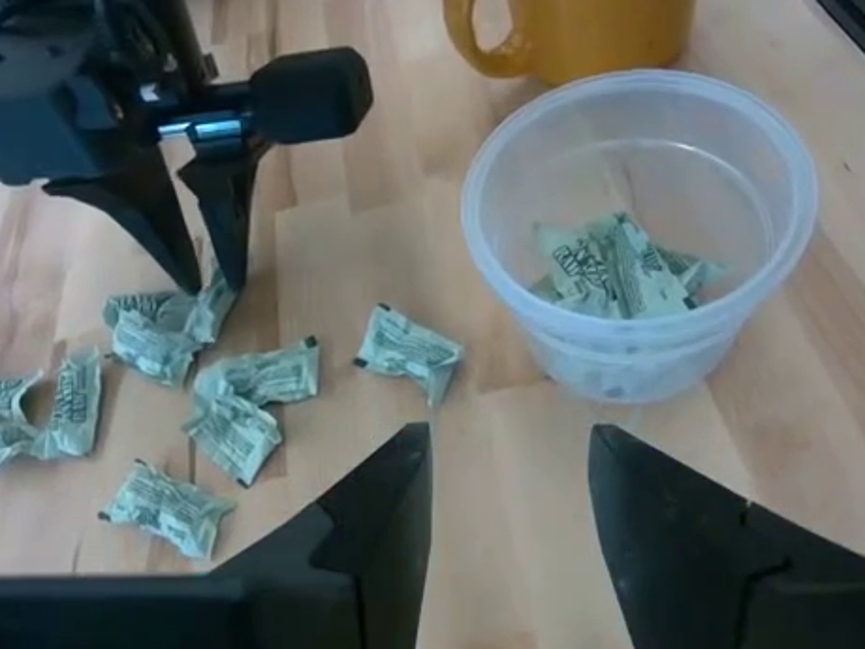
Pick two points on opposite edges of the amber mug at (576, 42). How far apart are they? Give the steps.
True size ~ 12.4 cm
Edges: (454, 42), (687, 42)
Apparent size = 687 - 454 = 233 px
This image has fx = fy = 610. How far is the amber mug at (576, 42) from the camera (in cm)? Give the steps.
Depth = focal length * true size / apparent size = 610 * 12.4 / 233 = 32.5 cm
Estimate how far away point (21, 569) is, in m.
0.265
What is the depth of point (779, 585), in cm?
5.6
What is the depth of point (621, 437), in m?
0.101
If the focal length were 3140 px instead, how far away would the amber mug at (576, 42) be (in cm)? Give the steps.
Depth = focal length * true size / apparent size = 3140 * 12.4 / 233 = 167.1 cm
